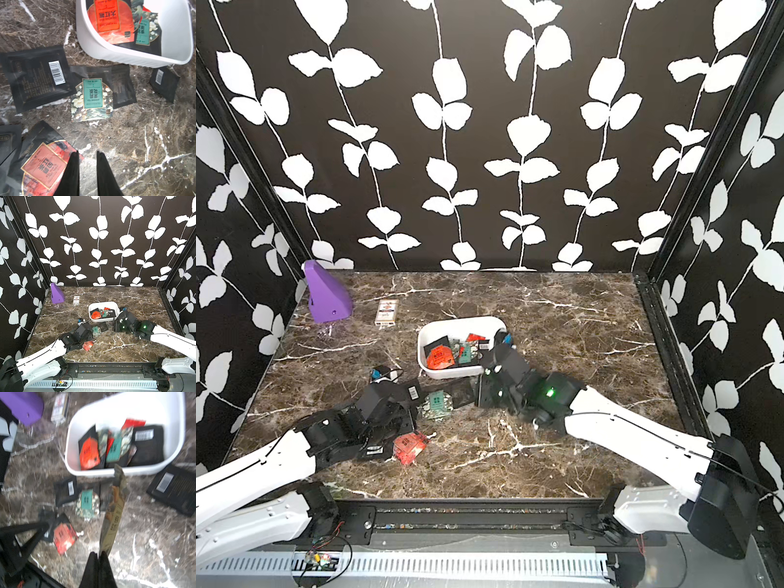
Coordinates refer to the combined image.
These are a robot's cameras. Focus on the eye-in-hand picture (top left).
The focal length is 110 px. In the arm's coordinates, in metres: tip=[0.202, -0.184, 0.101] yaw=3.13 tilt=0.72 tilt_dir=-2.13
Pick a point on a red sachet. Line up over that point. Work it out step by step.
Red sachet: pixel (45, 168)
Spot straight below the gripper: (68, 136)
Gap right in the image ≈ -0.031 m
Gap up in the image ≈ -0.037 m
Image right, in the arm's axes = (cos(yaw), sin(yaw)) = (cos(3.13), sin(3.13)) = (-1.000, 0.012)
Image up, in the arm's axes = (-sin(yaw), cos(yaw)) = (-0.012, -1.000)
Move = gap right × image right + gap up × image up = -0.031 × (-1.000, 0.012) + (-0.037) × (-0.012, -1.000) = (0.031, 0.037) m
New position = tip + move = (0.202, -0.184) + (0.031, 0.037) = (0.233, -0.147) m
Length of the move = √(0.031² + 0.037²) = 0.048 m
Lined up to begin with (within 0.02 m)? 0.048 ≥ 0.02, so no
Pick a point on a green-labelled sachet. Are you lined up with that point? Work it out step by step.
Green-labelled sachet: pixel (92, 94)
Spot straight below the gripper: (68, 136)
Gap right in the image ≈ 0.039 m
Gap up in the image ≈ 0.062 m
Image right, in the arm's axes = (cos(yaw), sin(yaw)) = (cos(3.13), sin(3.13)) = (-1.000, 0.012)
Image up, in the arm's axes = (-sin(yaw), cos(yaw)) = (-0.012, -1.000)
Move = gap right × image right + gap up × image up = 0.039 × (-1.000, 0.012) + 0.062 × (-0.012, -1.000) = (-0.040, -0.062) m
New position = tip + move = (0.202, -0.184) + (-0.040, -0.062) = (0.162, -0.246) m
Length of the move = √((-0.040)² + (-0.062)²) = 0.074 m
Lined up (within 0.02 m)? 0.074 ≥ 0.02, so no
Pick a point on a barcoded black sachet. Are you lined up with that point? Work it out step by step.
Barcoded black sachet: pixel (37, 78)
Spot straight below the gripper: (68, 136)
Gap right in the image ≈ -0.048 m
Gap up in the image ≈ 0.081 m
Image right, in the arm's axes = (cos(yaw), sin(yaw)) = (cos(3.13), sin(3.13)) = (-1.000, 0.012)
Image up, in the arm's axes = (-sin(yaw), cos(yaw)) = (-0.012, -1.000)
Move = gap right × image right + gap up × image up = -0.048 × (-1.000, 0.012) + 0.081 × (-0.012, -1.000) = (0.047, -0.082) m
New position = tip + move = (0.202, -0.184) + (0.047, -0.082) = (0.249, -0.266) m
Length of the move = √(0.047² + (-0.082)²) = 0.095 m
Lined up (within 0.02 m)? 0.095 ≥ 0.02, so no
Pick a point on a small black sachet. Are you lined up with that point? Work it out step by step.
Small black sachet: pixel (162, 83)
Spot straight below the gripper: (68, 136)
Gap right in the image ≈ 0.232 m
Gap up in the image ≈ 0.100 m
Image right, in the arm's axes = (cos(yaw), sin(yaw)) = (cos(3.13), sin(3.13)) = (-1.000, 0.012)
Image up, in the arm's axes = (-sin(yaw), cos(yaw)) = (-0.012, -1.000)
Move = gap right × image right + gap up × image up = 0.232 × (-1.000, 0.012) + 0.100 × (-0.012, -1.000) = (-0.233, -0.097) m
New position = tip + move = (0.202, -0.184) + (-0.233, -0.097) = (-0.031, -0.281) m
Length of the move = √((-0.233)² + (-0.097)²) = 0.252 m
Lined up (within 0.02 m)? 0.252 ≥ 0.02, so no
